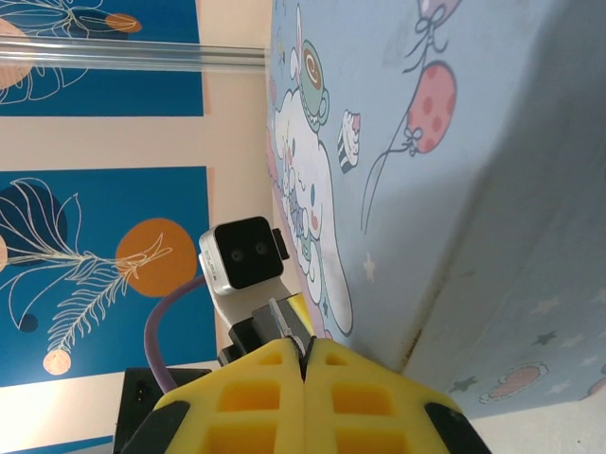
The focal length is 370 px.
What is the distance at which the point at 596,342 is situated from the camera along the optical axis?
9.3 centimetres

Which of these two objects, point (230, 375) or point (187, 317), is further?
point (187, 317)

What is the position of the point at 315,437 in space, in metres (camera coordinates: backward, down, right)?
(-0.056, 0.032, 0.002)

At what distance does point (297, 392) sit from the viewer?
0.067 m

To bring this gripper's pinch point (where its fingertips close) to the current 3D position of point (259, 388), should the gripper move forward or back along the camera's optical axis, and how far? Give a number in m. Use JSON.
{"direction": "back", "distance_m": 0.022}

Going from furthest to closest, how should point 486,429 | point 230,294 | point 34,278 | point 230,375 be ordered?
point 34,278 > point 230,294 > point 486,429 > point 230,375

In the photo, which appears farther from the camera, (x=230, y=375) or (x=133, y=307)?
(x=133, y=307)

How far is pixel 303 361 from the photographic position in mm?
79

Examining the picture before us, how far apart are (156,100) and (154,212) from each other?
0.775 feet

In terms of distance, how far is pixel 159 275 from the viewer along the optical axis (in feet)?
2.522

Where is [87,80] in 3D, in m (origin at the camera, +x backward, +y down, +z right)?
(-0.752, -0.298, -0.436)

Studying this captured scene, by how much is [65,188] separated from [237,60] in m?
0.443

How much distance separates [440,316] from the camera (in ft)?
0.233

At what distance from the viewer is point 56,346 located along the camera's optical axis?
2.378 feet

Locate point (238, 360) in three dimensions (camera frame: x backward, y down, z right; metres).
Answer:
(-0.079, 0.029, -0.013)

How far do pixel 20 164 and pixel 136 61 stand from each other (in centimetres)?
30.8

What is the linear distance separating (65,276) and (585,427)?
83.2 cm

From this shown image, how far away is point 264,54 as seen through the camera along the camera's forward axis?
0.799 meters

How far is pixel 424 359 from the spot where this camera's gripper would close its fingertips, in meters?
0.029

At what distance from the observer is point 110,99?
0.760 m

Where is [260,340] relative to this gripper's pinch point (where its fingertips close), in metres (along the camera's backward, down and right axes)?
(-0.103, 0.027, -0.023)

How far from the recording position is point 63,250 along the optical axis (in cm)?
73.4

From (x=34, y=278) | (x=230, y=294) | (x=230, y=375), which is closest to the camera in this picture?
(x=230, y=375)

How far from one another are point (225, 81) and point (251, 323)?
727mm

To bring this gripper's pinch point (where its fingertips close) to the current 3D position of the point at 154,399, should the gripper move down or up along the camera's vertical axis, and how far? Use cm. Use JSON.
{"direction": "down", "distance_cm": 7.2}

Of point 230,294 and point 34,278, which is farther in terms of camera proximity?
point 34,278

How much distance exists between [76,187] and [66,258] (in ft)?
0.469
